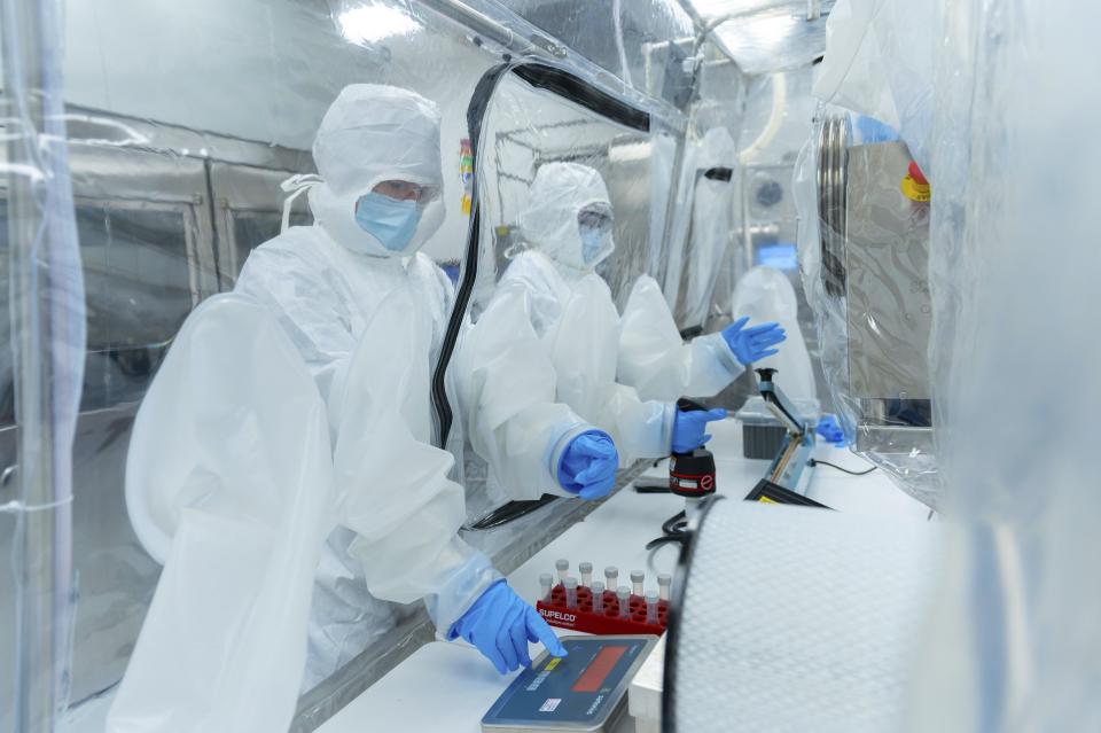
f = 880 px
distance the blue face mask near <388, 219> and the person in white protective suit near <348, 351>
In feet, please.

0.9

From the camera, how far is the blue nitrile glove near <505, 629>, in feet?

4.7

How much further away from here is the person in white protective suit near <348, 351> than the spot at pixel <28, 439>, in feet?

2.1

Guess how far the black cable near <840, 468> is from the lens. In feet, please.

8.8

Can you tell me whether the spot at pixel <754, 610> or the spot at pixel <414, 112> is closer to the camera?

spot at pixel <754, 610>

